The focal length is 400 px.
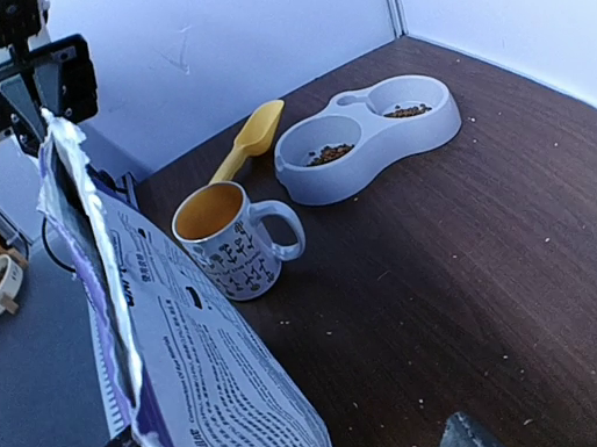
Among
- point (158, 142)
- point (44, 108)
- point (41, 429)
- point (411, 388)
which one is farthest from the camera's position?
point (158, 142)

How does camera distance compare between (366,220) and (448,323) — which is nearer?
(448,323)

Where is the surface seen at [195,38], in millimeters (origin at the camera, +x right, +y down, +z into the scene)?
(-199, -360, 694)

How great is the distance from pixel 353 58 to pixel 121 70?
0.528 meters

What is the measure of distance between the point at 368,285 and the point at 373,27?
69.8 cm

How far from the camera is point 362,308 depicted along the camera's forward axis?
0.410 meters

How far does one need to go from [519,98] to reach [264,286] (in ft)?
1.678

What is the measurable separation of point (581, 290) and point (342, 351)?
26.1 centimetres

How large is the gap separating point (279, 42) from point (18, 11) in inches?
26.30

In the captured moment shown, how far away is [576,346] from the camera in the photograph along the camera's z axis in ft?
0.979

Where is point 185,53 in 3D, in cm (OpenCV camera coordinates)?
(-22.0, -33.1, 70.0)

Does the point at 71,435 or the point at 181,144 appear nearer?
the point at 71,435

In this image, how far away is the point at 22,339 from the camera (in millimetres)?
539

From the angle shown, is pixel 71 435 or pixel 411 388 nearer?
pixel 411 388

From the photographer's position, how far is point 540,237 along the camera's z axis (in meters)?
0.391

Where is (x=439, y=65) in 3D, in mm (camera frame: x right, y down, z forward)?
(279, -313, 705)

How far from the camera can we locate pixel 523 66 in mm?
616

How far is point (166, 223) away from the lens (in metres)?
0.622

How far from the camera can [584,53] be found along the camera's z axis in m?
0.480

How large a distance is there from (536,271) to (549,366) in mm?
108

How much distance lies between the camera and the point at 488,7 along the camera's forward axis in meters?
0.611

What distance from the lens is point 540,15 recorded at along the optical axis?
517mm

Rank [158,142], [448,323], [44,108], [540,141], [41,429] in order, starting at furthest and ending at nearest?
[158,142] > [540,141] > [41,429] > [448,323] > [44,108]
